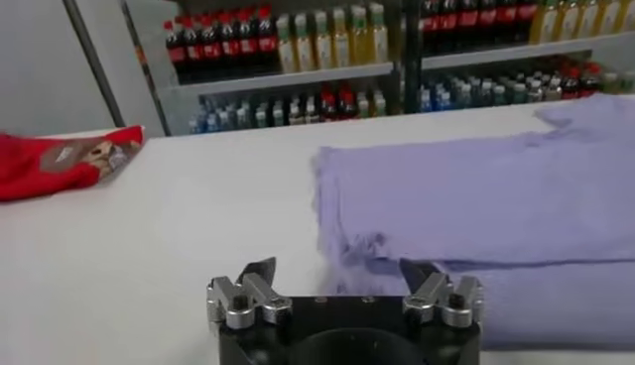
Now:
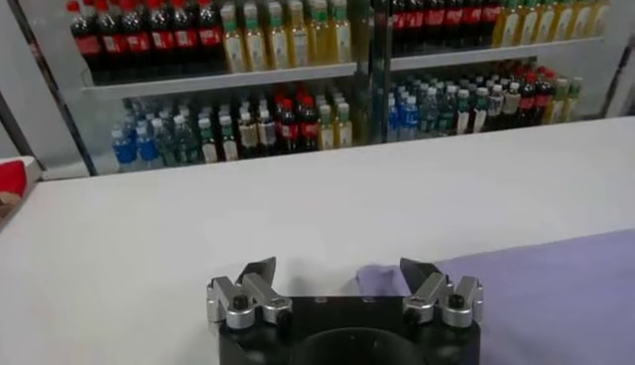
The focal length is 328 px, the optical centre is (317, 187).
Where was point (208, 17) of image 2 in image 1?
[266, 28]
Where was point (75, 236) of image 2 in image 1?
[168, 165]
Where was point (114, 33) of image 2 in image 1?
[195, 44]
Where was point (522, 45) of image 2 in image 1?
[563, 40]
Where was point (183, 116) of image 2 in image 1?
[244, 109]
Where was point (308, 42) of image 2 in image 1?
[349, 45]
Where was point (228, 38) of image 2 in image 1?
[282, 44]
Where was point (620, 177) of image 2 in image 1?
[537, 139]
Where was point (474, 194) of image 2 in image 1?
[419, 148]
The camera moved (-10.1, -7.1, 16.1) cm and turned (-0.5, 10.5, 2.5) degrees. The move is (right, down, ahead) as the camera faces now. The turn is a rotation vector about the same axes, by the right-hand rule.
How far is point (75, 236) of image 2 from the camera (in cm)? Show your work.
Match in image 1: (168, 165)
Lens distortion: small
Corrected for the turn = (168, 165) rotated by (0.5, -10.5, -2.5) degrees = (87, 168)
Disparity in y = 168 - 236 = -68 px
Pixels from centre = 168 - 187 = -19 px
Depth = (focal length * move down - pixels from centre * move ahead) / disparity = (328 * (-7.1) - (-19) * 16.1) / (-68) = (-2328.8 - (-305.9)) / (-68) = -2022.9 / (-68) = 29.7 cm
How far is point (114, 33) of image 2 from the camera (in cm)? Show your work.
Match in image 1: (195, 44)
Lens distortion: small
Corrected for the turn = (195, 44) rotated by (0.5, -10.5, -2.5) degrees = (113, 34)
Disparity in x = 113 - 114 = -1 px, too small to triangulate
Depth: about 96.7 cm
